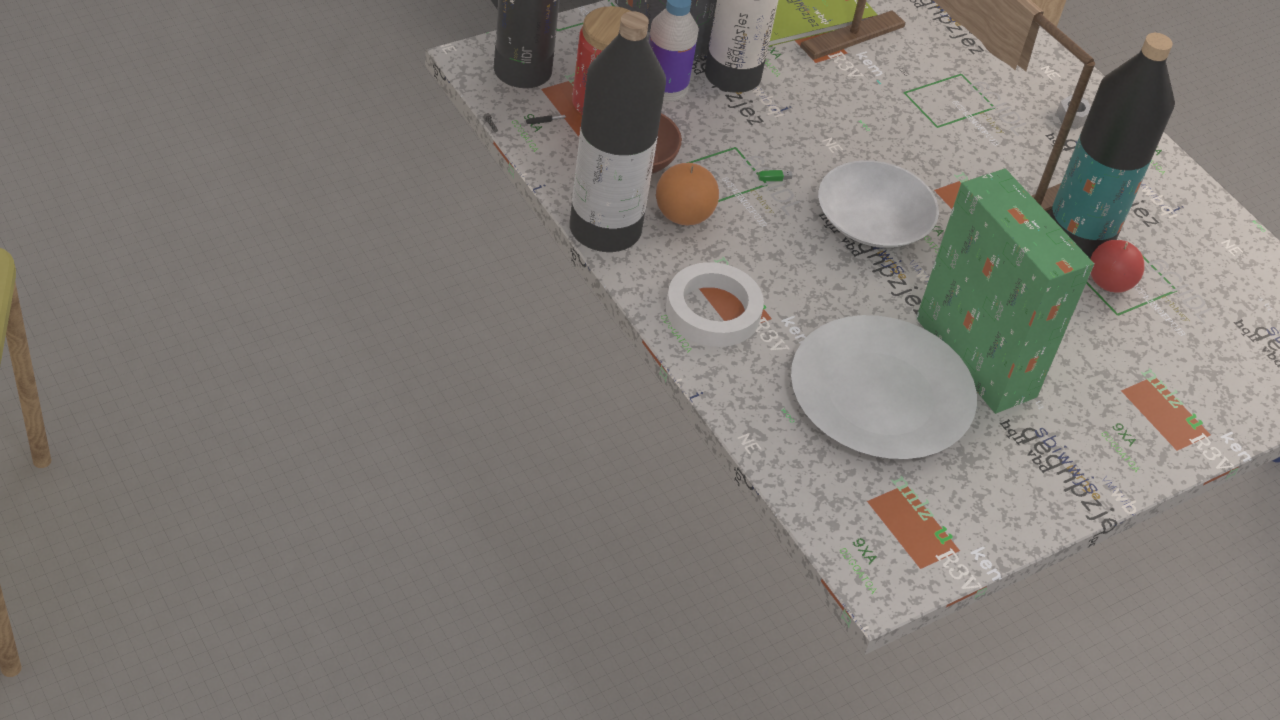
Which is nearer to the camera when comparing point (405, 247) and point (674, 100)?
point (674, 100)

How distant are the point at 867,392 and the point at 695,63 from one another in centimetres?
58.6

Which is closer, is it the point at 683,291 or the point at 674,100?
the point at 683,291

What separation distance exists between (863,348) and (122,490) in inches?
52.57

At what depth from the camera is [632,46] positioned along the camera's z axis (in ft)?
6.514

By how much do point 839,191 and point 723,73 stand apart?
0.237 m

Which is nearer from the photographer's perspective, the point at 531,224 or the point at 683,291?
the point at 683,291

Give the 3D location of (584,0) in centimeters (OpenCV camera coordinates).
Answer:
(-11.6, -74.9, 383.5)

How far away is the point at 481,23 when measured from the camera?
3747 millimetres

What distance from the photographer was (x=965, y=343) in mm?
2091

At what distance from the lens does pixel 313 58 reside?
3617mm

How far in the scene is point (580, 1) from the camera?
3832 mm

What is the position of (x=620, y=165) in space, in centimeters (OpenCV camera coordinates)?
(-2.2, -21.9, 207.7)

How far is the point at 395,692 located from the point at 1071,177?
123.3 centimetres

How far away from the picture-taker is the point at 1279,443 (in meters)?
2.102

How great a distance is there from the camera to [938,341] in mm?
2121

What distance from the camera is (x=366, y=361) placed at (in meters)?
3.119
